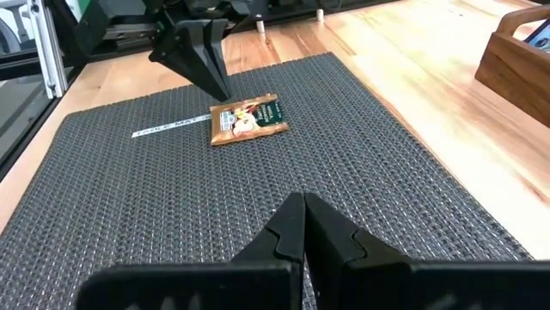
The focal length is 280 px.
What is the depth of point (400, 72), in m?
0.34
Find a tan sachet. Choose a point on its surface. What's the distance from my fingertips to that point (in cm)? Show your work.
Where the fingertips would meet: at (307, 202), depth ~ 10.9 cm
Tan sachet: at (247, 120), depth ~ 29.8 cm
Forward = object depth - fingertip depth = 29.8 - 10.9 = 18.9 cm
Right of the fingertips ~ -4.6 cm
Down from the fingertips ~ -5.6 cm
Total distance = sqrt(forward**2 + right**2 + down**2) = sqrt(18.9**2 + (-4.6)**2 + (-5.6)**2) = 20.2 cm
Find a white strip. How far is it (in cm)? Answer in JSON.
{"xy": [207, 116], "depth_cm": 31.7}
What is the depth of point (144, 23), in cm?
23.4
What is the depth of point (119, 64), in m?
0.46
